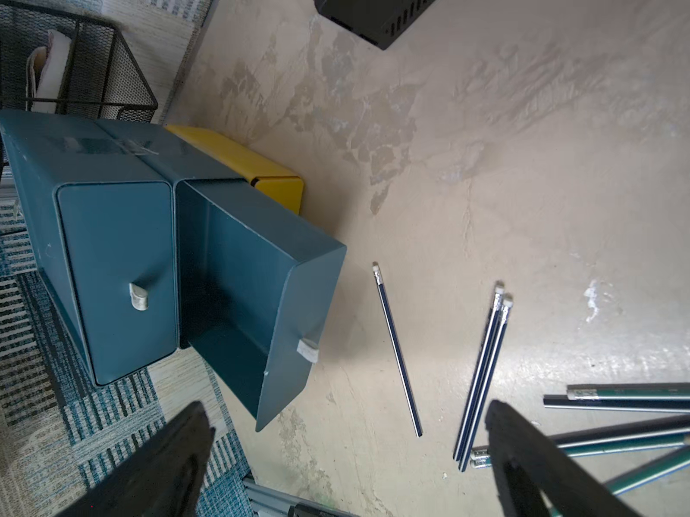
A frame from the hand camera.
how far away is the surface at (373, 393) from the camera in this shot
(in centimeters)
36.8 cm
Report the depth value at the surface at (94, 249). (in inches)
8.7 in
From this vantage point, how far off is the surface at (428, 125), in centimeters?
25.5 cm
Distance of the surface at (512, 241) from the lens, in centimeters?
23.3 cm
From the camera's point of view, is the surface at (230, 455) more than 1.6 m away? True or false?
false
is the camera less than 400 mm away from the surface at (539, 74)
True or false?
true
